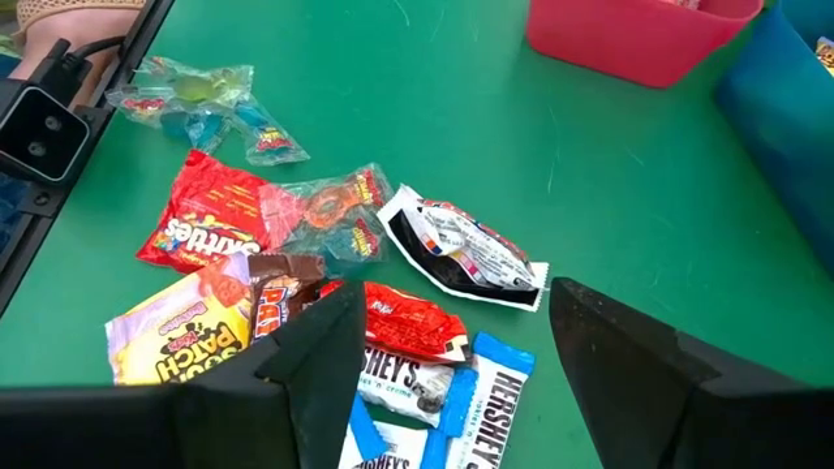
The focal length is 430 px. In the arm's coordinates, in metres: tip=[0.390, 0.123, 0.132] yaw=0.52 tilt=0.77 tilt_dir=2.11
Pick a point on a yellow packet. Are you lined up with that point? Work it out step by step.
Yellow packet: pixel (184, 331)
Where the gripper would land if lowered straight down: (442, 361)
Gap right in the picture ≈ -0.133 m
Gap up in the picture ≈ 0.014 m
Picture right, in the arm's axes = (cos(yaw), sin(yaw)) = (cos(0.52), sin(0.52)) = (0.868, 0.497)
Picture up, in the arm's axes = (-sin(yaw), cos(yaw)) = (-0.497, 0.868)
Move = gap right × picture right + gap up × picture up = -0.133 × (0.868, 0.497) + 0.014 × (-0.497, 0.868) = (-0.122, -0.054) m
Goal = tip + move = (0.390, 0.123) + (-0.122, -0.054) = (0.268, 0.069) m
Distance to move = √((-0.122)² + (-0.054)²) = 0.133 m
Lined up (within 0.02 m)? 0.133 ≥ 0.02, so no
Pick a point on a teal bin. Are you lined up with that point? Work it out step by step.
Teal bin: pixel (774, 91)
Where the gripper would land if lowered straight down: (442, 361)
Gap right in the picture ≈ 0.195 m
Gap up in the picture ≈ 0.146 m
Picture right, in the arm's axes = (cos(yaw), sin(yaw)) = (cos(0.52), sin(0.52)) = (0.868, 0.497)
Picture up, in the arm's axes = (-sin(yaw), cos(yaw)) = (-0.497, 0.868)
Move = gap right × picture right + gap up × picture up = 0.195 × (0.868, 0.497) + 0.146 × (-0.497, 0.868) = (0.097, 0.224) m
Goal = tip + move = (0.390, 0.123) + (0.097, 0.224) = (0.487, 0.347) m
Distance to move = √(0.097² + 0.224²) = 0.244 m
Lined up (within 0.02 m)? 0.244 ≥ 0.02, so no
